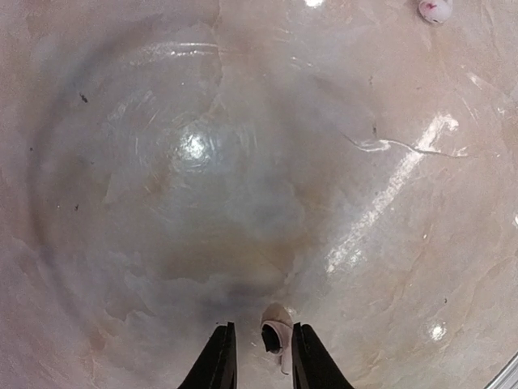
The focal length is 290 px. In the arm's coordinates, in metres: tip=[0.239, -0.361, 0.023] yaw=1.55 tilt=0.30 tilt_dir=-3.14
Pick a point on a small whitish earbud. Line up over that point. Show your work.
Small whitish earbud: at (435, 11)
Going straight down, the gripper lands at: (263, 311)
Error right in the picture ≈ 0.068 m
Error up in the picture ≈ 0.121 m
Picture right, in the arm's axes = (cos(yaw), sin(yaw)) = (cos(1.55), sin(1.55)) = (0.021, 1.000)
Picture up, in the arm's axes = (-sin(yaw), cos(yaw)) = (-1.000, 0.021)
Move = error right · picture right + error up · picture up = 0.068 · (0.021, 1.000) + 0.121 · (-1.000, 0.021) = (-0.120, 0.071) m
Goal = tip + move = (0.239, -0.361) + (-0.120, 0.071) = (0.119, -0.290) m
Length of the move = √((-0.120)² + 0.071²) = 0.139 m
Lined up already (within 0.02 m)? 0.139 ≥ 0.02, so no
